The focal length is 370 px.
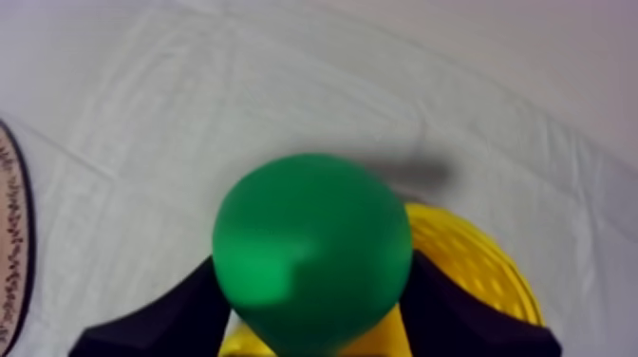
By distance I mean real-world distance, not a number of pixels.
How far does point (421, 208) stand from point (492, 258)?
0.057 metres

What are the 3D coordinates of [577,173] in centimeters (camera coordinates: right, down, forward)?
(26.4, -0.7, 32.9)

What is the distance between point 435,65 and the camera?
1.100ft

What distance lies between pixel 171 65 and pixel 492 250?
30.9cm

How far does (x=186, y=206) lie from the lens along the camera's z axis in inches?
11.48

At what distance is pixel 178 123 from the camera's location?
0.303m

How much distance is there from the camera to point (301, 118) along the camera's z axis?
315 millimetres

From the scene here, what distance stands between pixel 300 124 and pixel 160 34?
0.562ft

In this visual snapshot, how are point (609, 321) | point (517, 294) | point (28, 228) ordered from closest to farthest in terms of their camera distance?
point (517, 294), point (28, 228), point (609, 321)

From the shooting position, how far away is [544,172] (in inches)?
12.85

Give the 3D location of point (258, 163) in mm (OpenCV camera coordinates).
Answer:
(-59, -13, 304)

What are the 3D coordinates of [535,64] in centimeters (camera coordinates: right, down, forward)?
(20.0, -11.2, 30.5)

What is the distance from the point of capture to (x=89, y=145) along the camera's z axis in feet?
0.954

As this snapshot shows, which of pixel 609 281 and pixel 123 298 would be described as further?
pixel 609 281

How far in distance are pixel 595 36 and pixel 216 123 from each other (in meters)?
0.363

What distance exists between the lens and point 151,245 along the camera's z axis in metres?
0.282

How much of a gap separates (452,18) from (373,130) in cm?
13.1

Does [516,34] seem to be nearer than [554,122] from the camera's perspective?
Yes

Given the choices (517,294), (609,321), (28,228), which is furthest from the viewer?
(609,321)

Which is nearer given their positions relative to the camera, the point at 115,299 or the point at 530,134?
the point at 115,299

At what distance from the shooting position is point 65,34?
0.307 meters

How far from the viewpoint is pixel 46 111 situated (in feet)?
0.953

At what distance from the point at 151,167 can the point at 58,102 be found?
0.453 feet
